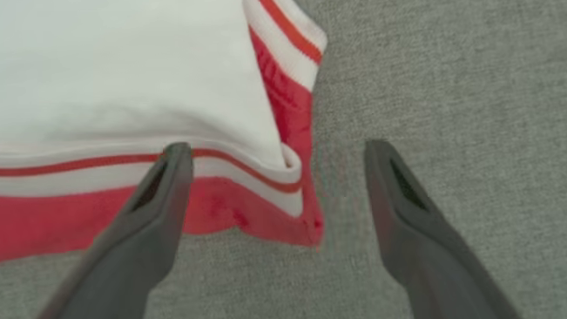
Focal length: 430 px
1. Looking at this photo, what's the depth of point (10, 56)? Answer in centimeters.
roughly 12.0 cm
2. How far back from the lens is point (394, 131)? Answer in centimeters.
roughly 13.4 cm
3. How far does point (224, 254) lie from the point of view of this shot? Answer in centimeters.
roughly 13.6 cm
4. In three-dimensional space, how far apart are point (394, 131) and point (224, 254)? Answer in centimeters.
roughly 6.5 cm
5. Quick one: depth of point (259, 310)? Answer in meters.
roughly 0.139 m
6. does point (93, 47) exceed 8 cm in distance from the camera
yes
